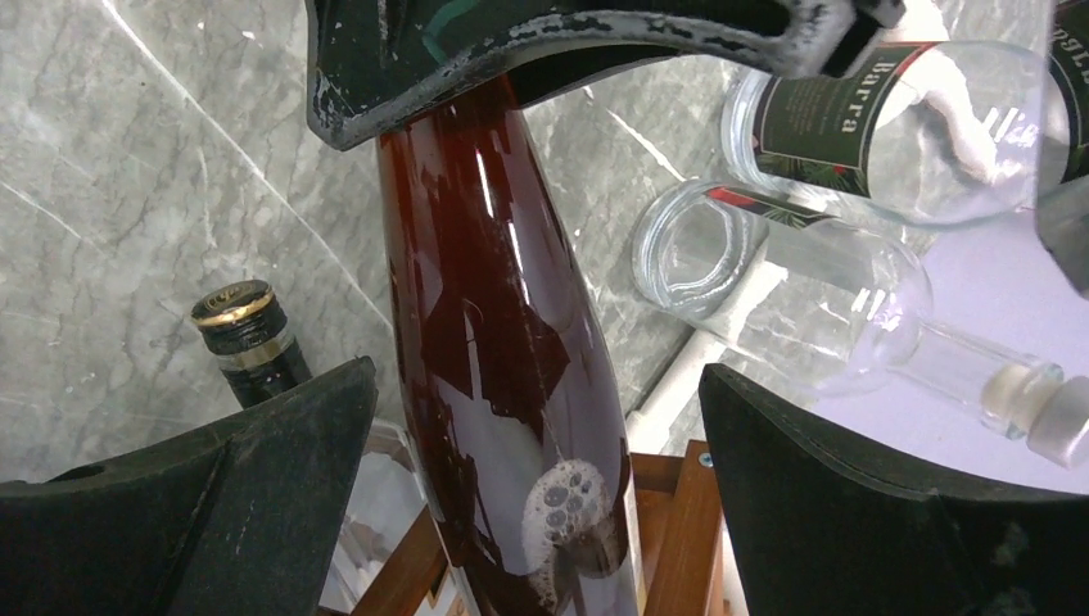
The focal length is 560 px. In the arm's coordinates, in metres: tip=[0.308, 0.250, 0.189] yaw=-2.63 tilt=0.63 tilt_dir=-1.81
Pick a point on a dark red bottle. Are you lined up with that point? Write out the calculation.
Dark red bottle: pixel (509, 385)
Where the gripper would land if it went straight down: (522, 363)
Gap right in the image ≈ -0.004 m
Gap up in the image ≈ -0.007 m
Image right, in the arm's axes = (cos(yaw), sin(yaw)) = (cos(-2.63), sin(-2.63)) = (-0.872, -0.490)
Image up, in the arm's axes = (-sin(yaw), cos(yaw)) = (0.490, -0.872)
Move = gap right × image right + gap up × image up = -0.004 × (-0.872, -0.490) + (-0.007) × (0.490, -0.872) = (0.000, 0.008) m
Target = tip + move = (0.308, 0.250) + (0.000, 0.008) = (0.308, 0.258) m
Length of the move = √(0.000² + 0.008²) = 0.008 m
Lined up (within 0.02 m)? 0.008 < 0.02, so yes
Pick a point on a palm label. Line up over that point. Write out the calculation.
Palm label: pixel (818, 112)
Where the gripper would land if it went straight down: (522, 363)
Gap right in the image ≈ 0.212 m
Gap up in the image ≈ 0.049 m
Image right, in the arm's axes = (cos(yaw), sin(yaw)) = (cos(-2.63), sin(-2.63)) = (-0.872, -0.490)
Image up, in the arm's axes = (-sin(yaw), cos(yaw)) = (0.490, -0.872)
Move = gap right × image right + gap up × image up = 0.212 × (-0.872, -0.490) + 0.049 × (0.490, -0.872) = (-0.161, -0.147) m
Target = tip + move = (0.308, 0.250) + (-0.161, -0.147) = (0.147, 0.103) m
Length of the move = √((-0.161)² + (-0.147)²) = 0.218 m
Already lined up (within 0.02 m)? 0.218 ≥ 0.02, so no
